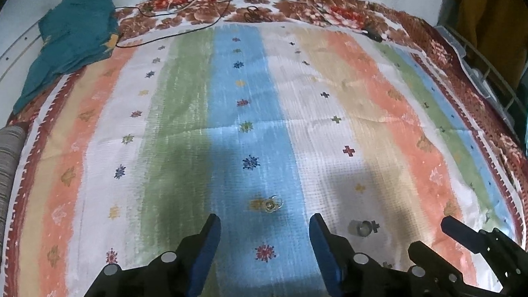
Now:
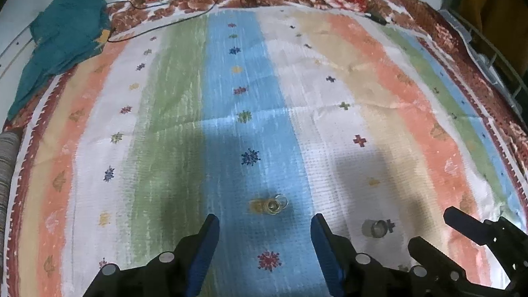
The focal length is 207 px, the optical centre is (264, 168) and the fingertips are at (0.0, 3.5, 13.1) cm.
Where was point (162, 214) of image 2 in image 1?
[170, 209]
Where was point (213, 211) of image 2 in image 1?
[217, 208]
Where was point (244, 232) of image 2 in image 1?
[243, 227]
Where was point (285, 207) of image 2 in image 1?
[280, 207]
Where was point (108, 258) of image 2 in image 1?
[116, 249]
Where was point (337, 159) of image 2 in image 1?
[328, 166]
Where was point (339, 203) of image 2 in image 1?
[328, 204]
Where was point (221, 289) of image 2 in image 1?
[221, 278]
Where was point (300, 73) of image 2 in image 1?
[297, 89]
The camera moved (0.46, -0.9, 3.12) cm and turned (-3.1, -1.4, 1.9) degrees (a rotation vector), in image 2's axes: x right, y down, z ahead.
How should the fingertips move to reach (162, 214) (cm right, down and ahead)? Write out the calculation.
In image 1: (170, 209)
Lens distortion: too large to triangulate
Depth by eye: about 19.8 cm
Right of the camera: about -10.9 cm
Down from the camera: about 4.9 cm
Offset = (right, down, depth) - fingertips = (-10.9, 4.9, 19.8) - (0.0, 3.5, 13.1) = (-10.9, 1.4, 6.7) cm
Between the fingers? no
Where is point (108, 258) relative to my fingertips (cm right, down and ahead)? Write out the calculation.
In image 1: (116, 249)
Lens distortion: too large to triangulate
Depth by eye: about 16.5 cm
Right of the camera: about -17.4 cm
Down from the camera: about 10.0 cm
Offset = (right, down, depth) - fingertips = (-17.4, 10.0, 16.5) - (0.0, 3.5, 13.1) = (-17.4, 6.5, 3.4) cm
Between the fingers? no
